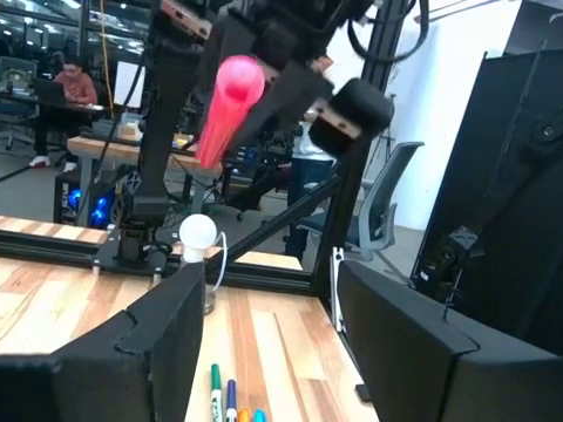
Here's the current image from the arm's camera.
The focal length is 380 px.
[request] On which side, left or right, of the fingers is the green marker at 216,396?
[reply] Left, no doubt.
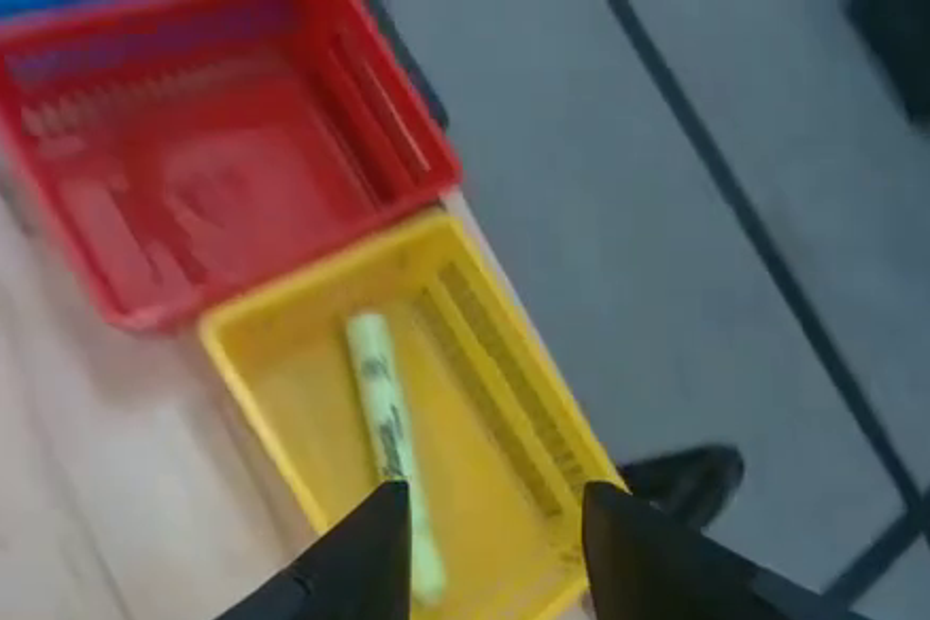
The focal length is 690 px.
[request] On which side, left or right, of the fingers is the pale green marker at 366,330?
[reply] Left, no doubt.
